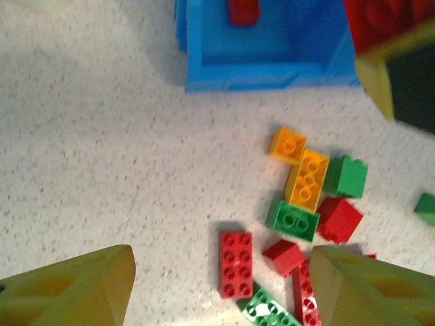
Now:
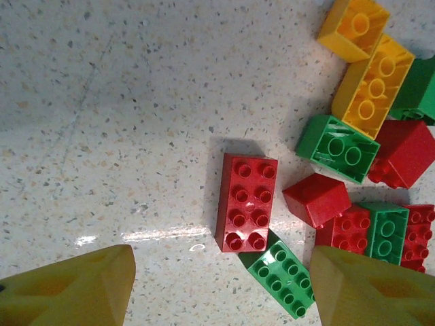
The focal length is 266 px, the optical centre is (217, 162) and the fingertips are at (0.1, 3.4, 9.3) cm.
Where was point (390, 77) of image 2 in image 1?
[317, 171]
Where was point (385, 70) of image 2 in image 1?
[312, 168]
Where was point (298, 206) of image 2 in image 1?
[271, 263]
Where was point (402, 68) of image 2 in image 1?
[323, 165]
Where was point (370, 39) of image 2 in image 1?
[298, 152]
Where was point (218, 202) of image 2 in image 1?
[218, 264]
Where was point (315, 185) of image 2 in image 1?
[279, 246]
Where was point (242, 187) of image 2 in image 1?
[230, 251]
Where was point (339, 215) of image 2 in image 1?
[299, 266]
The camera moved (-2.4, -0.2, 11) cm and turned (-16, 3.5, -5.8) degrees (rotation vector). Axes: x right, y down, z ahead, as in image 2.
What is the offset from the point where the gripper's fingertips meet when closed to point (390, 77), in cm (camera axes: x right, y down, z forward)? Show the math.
In image 1: (317, 171)
Lens distortion: small
Corrected for the turn = (317, 171) rotated by (16, -3.5, 5.8) degrees = (303, 106)
Shift in x = 303 - 390 = -87 px
Pixels from centre = 303 - 217 = 86 px
Depth = (focal length * move right - pixels from centre * move ahead) / shift = (266 * (-2.4) - 86 * 11) / (-87) = (-638.4 - 946) / (-87) = -1584.4 / (-87) = 18.2 cm
Right of the camera ≈ 12.0 cm
Down from the camera ≈ -6.0 cm
From the fingertips = (right, down, depth) - fingertips = (12.0, -6.0, 18.2) - (0.1, 3.4, 9.3) = (11.9, -9.4, 8.9) cm
Between the fingers? no
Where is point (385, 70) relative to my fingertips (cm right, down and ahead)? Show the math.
In image 1: (312, 168)
Lens distortion: small
Corrected for the turn = (312, 168) rotated by (16, -3.5, 5.8) degrees = (299, 102)
Shift in x = 299 - 385 = -86 px
Pixels from centre = 299 - 217 = 82 px
Depth = (focal length * move right - pixels from centre * move ahead) / shift = (266 * (-2.4) - 82 * 11) / (-86) = (-638.4 - 902) / (-86) = -1540.4 / (-86) = 17.9 cm
Right of the camera ≈ 11.5 cm
Down from the camera ≈ -6.3 cm
From the fingertips = (right, down, depth) - fingertips = (11.5, -6.3, 17.9) - (0.1, 3.4, 9.3) = (11.4, -9.7, 8.6) cm
Between the fingers? no
